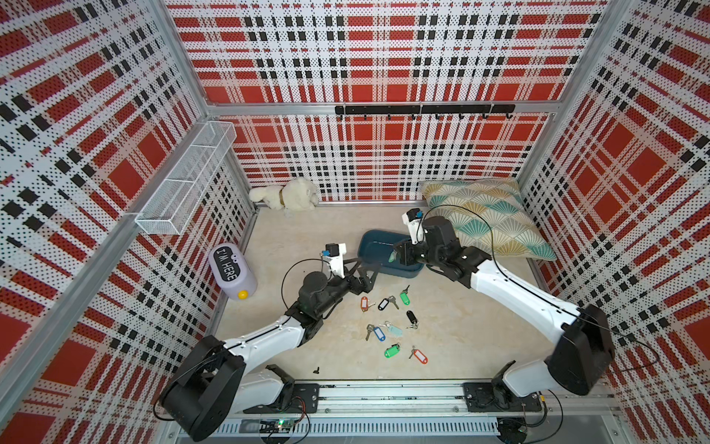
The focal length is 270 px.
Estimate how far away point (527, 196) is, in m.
1.15
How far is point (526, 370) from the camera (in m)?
0.56
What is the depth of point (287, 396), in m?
0.67
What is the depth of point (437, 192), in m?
1.10
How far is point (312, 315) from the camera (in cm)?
66.9
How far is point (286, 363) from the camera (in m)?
0.81
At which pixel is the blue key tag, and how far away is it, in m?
(380, 336), 0.861 m
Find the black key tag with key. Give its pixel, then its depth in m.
(409, 315), 0.902 m
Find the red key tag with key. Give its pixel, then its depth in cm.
(418, 354), 82.0 cm
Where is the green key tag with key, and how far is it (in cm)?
(403, 294), 95.1 cm
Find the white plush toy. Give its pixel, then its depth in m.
(298, 193), 1.136 m
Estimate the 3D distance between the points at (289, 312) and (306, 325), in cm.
5.3
